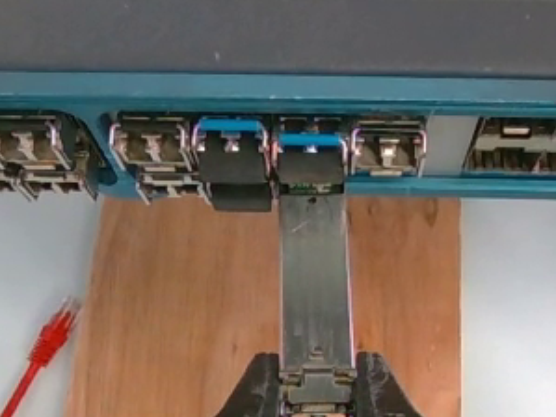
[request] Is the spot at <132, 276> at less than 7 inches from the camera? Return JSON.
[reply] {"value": false}
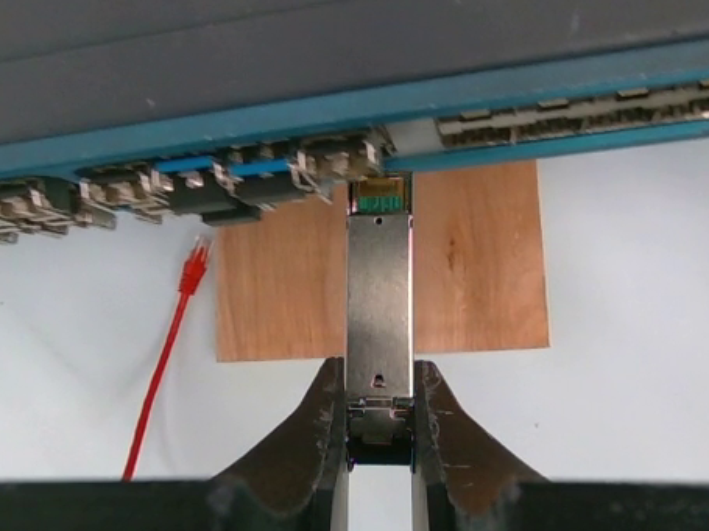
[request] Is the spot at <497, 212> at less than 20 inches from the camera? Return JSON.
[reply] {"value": true}
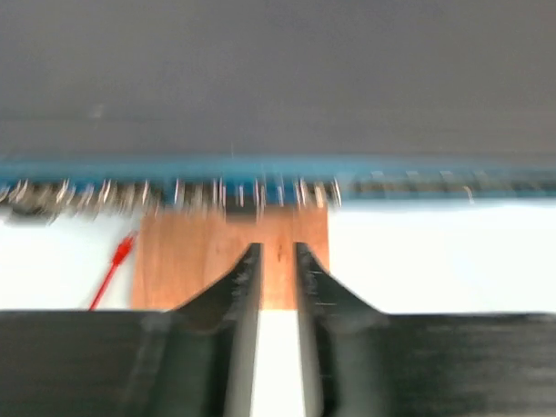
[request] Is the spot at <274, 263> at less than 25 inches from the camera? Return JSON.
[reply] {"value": true}
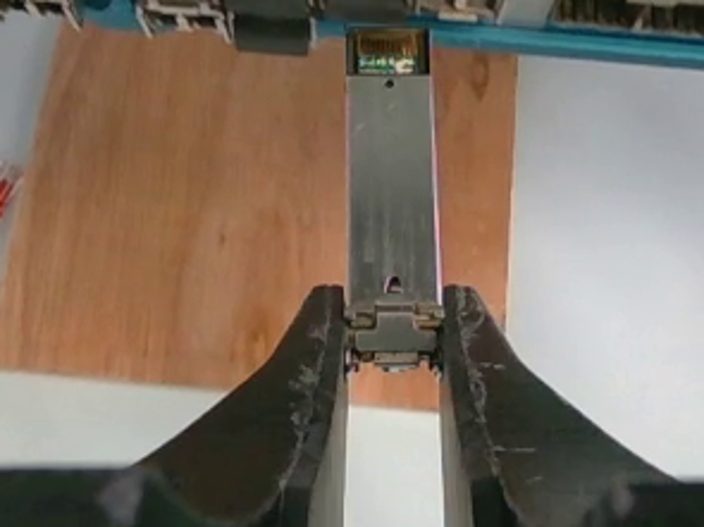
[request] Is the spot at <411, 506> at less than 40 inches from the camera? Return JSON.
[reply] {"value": true}
